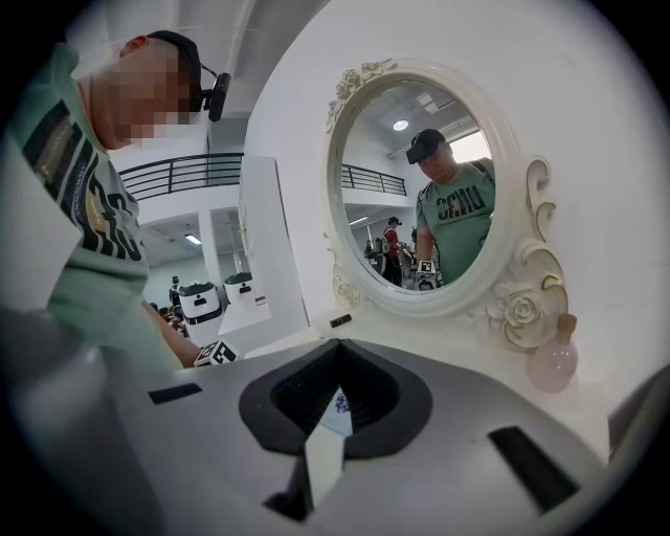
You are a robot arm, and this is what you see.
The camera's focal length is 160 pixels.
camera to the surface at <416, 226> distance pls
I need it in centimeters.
About 36.4 cm.
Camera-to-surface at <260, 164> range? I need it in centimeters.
About 100.3 cm.
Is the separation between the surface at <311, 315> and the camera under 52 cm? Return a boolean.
False
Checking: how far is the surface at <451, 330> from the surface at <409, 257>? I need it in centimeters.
About 20.4 cm.
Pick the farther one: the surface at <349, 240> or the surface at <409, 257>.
The surface at <349, 240>.
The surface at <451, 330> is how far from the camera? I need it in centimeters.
About 28.4 cm.
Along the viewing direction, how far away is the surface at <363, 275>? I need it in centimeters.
About 49.4 cm.
